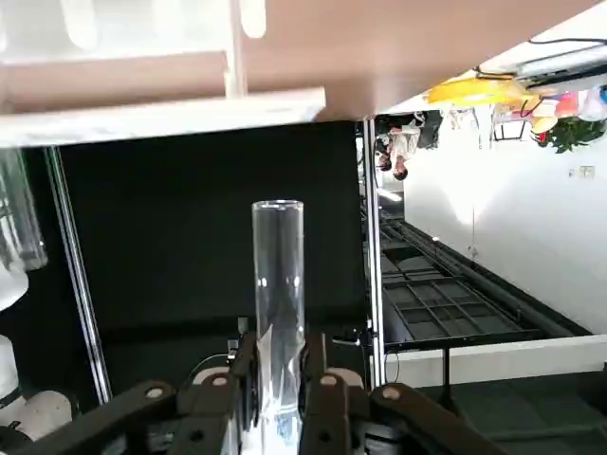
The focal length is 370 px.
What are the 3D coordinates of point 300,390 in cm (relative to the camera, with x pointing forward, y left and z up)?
(13.5, 0.2, -5.8)

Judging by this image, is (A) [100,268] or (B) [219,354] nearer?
(A) [100,268]

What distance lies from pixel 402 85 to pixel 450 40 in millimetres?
289

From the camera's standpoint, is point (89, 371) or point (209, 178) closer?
point (209, 178)

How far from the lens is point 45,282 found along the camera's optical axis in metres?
1.315

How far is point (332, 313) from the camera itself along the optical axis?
4.980 feet

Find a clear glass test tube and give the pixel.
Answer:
(277, 264)

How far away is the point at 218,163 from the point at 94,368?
0.994 m

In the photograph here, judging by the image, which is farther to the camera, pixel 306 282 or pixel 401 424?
pixel 306 282

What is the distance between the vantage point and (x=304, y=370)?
123 mm

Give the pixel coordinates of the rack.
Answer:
(162, 104)

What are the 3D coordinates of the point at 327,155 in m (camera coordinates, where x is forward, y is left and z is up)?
(1.394, -0.085, 0.291)

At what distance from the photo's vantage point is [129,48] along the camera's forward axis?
0.528 feet

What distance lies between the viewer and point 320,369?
0.120 m

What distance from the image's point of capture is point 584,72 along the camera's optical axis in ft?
1.920

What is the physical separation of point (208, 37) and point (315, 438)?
163 mm

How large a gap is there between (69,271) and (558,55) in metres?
1.616

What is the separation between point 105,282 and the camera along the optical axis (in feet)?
4.756

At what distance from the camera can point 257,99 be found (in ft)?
0.467
